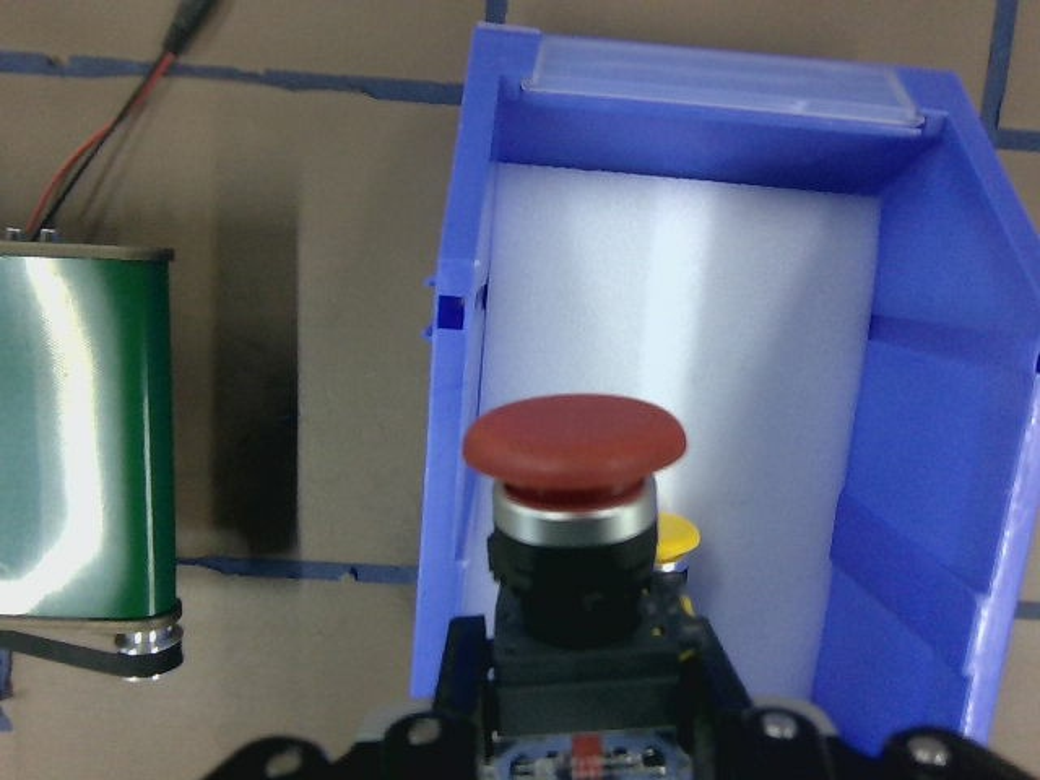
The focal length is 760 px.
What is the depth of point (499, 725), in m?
0.114
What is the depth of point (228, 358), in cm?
37.2
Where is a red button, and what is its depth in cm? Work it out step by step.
Position in the image: (574, 463)
Edge pixels: (463, 451), (684, 451)
Apparent size = 684 − 463 = 221 px
Physical size ≈ 4.1 cm
Depth = focal length × physical size ÷ apparent size = 760 × 4.1 ÷ 221 = 14.1 cm
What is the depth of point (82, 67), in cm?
34.9
